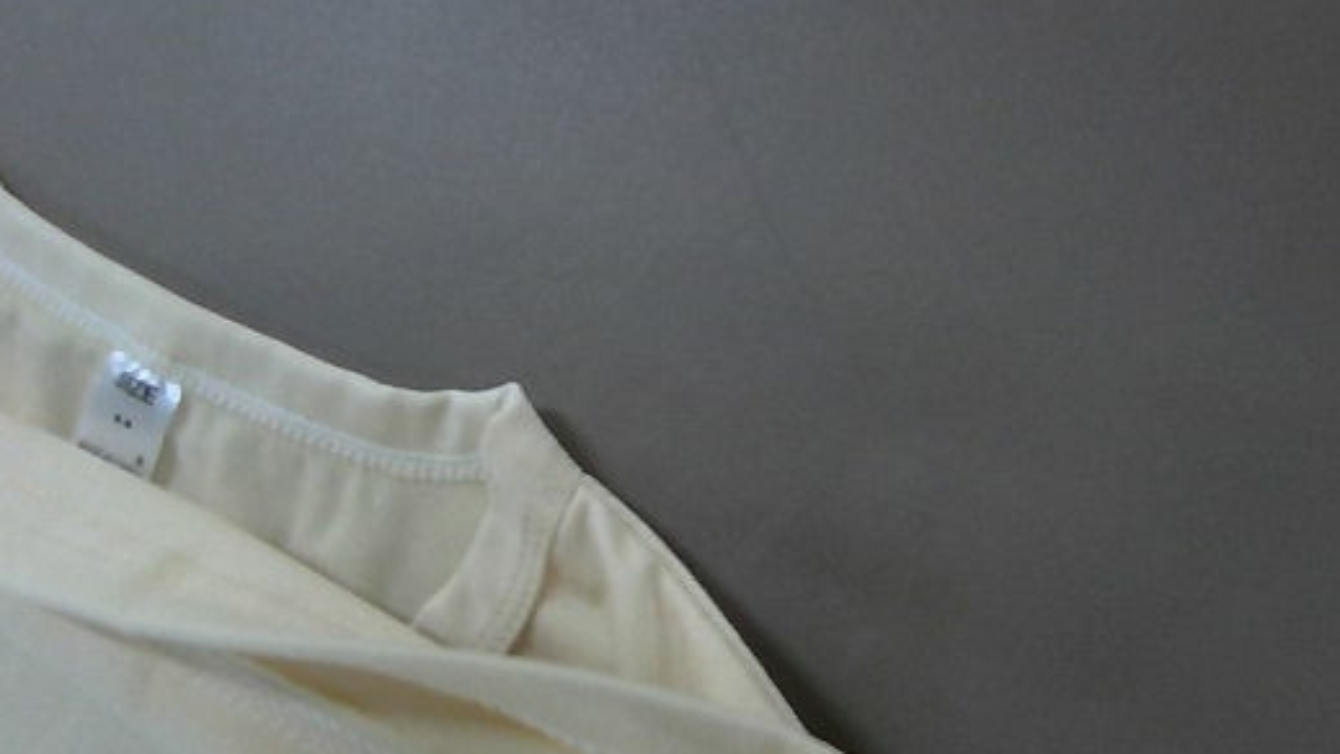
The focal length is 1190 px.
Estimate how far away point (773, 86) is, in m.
0.229
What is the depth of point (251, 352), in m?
0.247
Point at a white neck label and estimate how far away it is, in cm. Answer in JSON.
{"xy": [130, 409], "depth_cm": 25.3}
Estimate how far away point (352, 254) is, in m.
0.247
